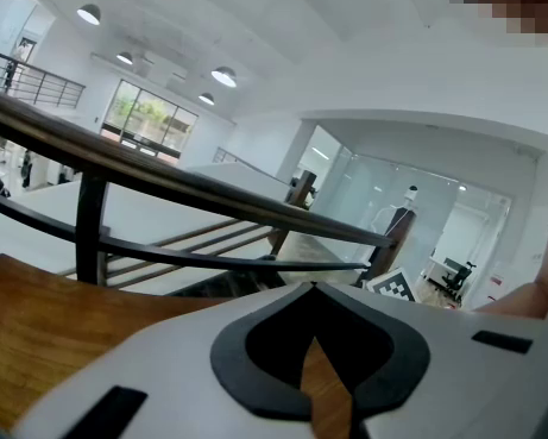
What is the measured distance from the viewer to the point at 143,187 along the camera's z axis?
37.7 cm

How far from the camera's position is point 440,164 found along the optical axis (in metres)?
2.136

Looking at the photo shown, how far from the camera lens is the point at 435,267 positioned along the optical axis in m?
4.173

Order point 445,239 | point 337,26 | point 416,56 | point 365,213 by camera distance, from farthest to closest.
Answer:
point 445,239 > point 365,213 > point 337,26 > point 416,56

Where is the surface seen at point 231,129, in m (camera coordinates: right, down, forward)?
(-1.783, -3.465, 6.573)

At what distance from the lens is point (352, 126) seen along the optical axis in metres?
2.792

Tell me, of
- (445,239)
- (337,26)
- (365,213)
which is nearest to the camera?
(337,26)

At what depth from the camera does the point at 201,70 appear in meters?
4.758

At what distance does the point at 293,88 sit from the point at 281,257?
316.7 cm

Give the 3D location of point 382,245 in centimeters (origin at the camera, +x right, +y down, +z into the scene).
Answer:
(76.6, 21.0, 115.3)

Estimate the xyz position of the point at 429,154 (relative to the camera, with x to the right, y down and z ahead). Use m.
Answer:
(2.581, -1.049, 2.180)

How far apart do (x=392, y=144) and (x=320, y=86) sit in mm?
1714

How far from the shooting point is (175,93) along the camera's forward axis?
16.520 ft

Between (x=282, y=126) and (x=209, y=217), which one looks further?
(x=282, y=126)

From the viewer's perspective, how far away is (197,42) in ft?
11.022

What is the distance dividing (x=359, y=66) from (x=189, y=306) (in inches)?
113.96

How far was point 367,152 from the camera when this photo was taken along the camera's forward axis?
3.485m

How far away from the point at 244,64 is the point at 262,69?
21.82 inches

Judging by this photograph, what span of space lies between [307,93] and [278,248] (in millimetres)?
2582

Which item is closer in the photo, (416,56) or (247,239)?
(416,56)

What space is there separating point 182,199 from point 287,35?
3979mm

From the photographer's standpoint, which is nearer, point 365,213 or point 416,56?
point 416,56

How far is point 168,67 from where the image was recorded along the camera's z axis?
421.7cm
